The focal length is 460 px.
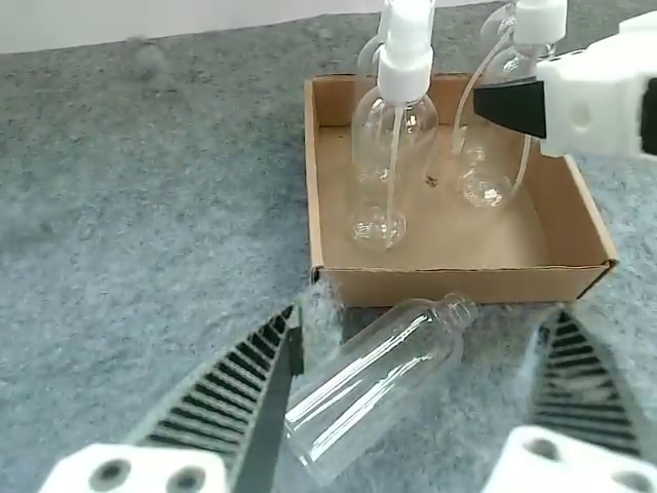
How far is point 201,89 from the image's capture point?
36.2 centimetres

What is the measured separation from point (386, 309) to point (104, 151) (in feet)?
0.728

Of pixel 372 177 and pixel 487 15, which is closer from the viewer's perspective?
pixel 372 177

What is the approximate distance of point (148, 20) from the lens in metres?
0.387

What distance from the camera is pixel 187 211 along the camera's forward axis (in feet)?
0.964

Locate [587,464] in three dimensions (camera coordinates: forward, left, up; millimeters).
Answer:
(71, -40, -34)

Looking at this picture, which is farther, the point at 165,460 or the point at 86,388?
the point at 86,388

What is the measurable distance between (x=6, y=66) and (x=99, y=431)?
12.54 inches

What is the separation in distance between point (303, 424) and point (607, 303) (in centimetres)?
18.3

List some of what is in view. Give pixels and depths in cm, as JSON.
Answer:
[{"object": "uncapped bottle", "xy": [375, 385], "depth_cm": 23.4}, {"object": "cardboard box", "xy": [461, 282], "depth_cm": 24.0}, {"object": "grey table", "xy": [155, 205], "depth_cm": 29.6}]

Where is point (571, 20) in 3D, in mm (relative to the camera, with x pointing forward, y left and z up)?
(433, -227, 211)

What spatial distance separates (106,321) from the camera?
24.9cm

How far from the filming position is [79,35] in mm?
384

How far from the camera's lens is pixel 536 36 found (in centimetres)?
22.2

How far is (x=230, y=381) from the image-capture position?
0.100 meters

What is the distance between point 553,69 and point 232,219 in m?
0.194

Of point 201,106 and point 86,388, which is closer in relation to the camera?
point 86,388

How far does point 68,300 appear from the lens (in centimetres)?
25.6
